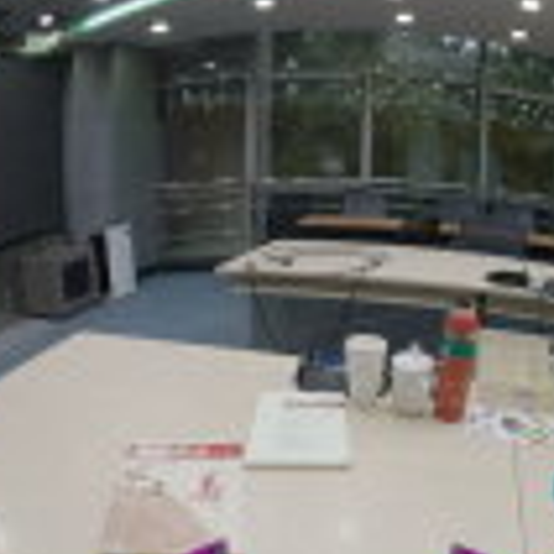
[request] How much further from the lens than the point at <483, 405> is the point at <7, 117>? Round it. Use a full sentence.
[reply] The depth gap between the point at <483, 405> and the farther point at <7, 117> is 10 feet.
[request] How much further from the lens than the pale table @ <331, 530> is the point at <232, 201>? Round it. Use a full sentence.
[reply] The depth gap between the pale table @ <331, 530> and the farther point at <232, 201> is 17 feet.
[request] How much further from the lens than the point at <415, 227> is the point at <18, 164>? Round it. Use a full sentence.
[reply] The depth gap between the point at <415, 227> and the farther point at <18, 164> is 3 feet.
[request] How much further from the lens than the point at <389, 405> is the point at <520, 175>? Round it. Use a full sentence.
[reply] The depth gap between the point at <389, 405> and the farther point at <520, 175> is 13 feet.
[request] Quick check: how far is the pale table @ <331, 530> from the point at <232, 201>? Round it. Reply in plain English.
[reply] Straight-line distance, the pale table @ <331, 530> to the point at <232, 201>: 18 feet.
